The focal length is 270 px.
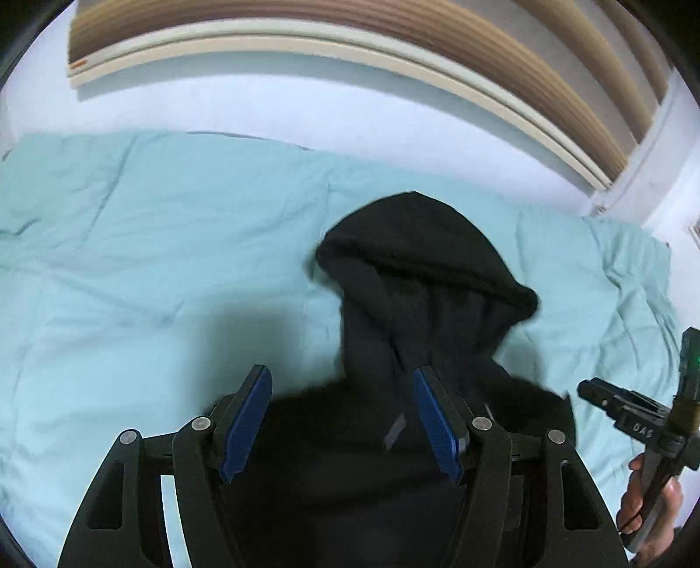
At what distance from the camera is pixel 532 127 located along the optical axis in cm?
36.0

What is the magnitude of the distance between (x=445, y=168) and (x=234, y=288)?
449mm

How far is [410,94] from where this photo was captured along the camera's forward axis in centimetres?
33.9

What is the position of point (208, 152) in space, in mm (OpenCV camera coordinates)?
(-200, -212, 314)

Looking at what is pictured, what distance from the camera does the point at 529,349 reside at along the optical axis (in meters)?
0.36

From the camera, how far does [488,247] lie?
330mm

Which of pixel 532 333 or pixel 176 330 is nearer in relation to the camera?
pixel 176 330

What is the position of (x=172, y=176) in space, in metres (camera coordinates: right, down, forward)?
(-0.238, -0.167, 0.287)

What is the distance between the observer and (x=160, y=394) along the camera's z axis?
0.19 meters

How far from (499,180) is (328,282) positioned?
48.6 cm

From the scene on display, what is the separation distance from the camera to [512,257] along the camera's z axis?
1.336 ft

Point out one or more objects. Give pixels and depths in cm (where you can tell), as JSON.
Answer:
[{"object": "black hoodie", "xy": [416, 271], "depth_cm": 28.4}, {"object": "tan slatted blind", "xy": [393, 26]}, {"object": "light teal bedspread", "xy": [153, 240], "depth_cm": 25.6}]

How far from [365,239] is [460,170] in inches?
14.07

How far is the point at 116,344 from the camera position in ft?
0.64

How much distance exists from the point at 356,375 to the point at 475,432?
0.19 metres

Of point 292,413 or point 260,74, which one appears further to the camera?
point 260,74

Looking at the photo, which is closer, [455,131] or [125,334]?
[125,334]

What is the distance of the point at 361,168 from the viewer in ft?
1.29
